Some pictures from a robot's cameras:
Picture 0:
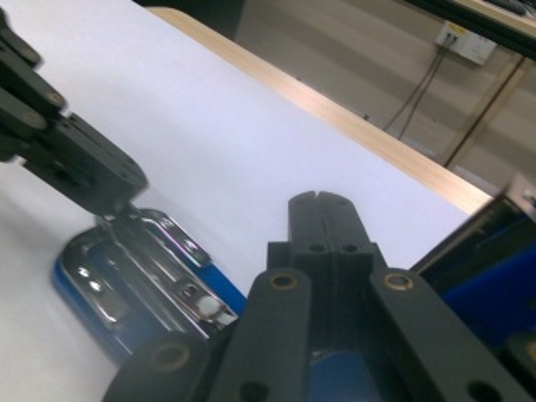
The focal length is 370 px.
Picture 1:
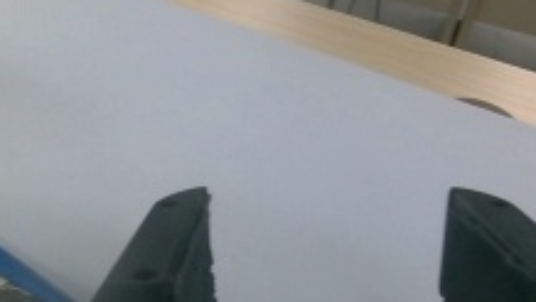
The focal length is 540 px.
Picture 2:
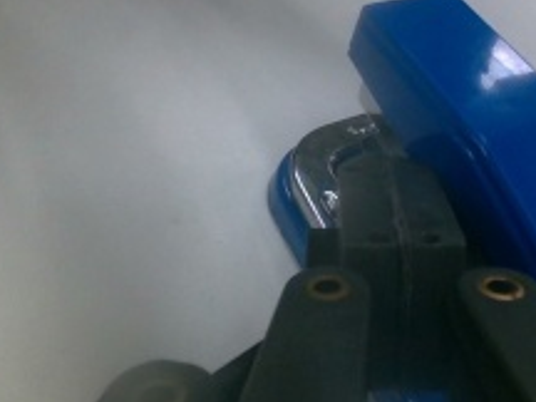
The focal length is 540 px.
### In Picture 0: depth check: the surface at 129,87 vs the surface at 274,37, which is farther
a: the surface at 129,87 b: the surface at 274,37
b: the surface at 274,37

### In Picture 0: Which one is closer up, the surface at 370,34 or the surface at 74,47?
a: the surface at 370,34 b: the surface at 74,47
b: the surface at 74,47

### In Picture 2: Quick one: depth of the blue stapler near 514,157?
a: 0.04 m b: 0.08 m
b: 0.08 m

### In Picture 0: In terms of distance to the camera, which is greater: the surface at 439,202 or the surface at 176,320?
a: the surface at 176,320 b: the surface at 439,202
b: the surface at 439,202

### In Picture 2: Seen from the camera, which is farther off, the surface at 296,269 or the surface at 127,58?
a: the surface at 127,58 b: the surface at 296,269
a: the surface at 127,58

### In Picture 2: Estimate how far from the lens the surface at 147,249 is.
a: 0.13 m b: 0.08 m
a: 0.13 m

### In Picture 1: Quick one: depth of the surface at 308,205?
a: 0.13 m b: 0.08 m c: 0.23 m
c: 0.23 m

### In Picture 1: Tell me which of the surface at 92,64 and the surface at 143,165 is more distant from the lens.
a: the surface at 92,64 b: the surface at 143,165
a: the surface at 92,64

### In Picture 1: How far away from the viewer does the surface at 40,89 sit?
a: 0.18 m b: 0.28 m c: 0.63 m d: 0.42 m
b: 0.28 m

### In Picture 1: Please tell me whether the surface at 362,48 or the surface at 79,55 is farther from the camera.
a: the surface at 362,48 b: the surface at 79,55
a: the surface at 362,48

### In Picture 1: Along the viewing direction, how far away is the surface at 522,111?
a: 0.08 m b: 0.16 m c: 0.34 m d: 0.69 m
c: 0.34 m

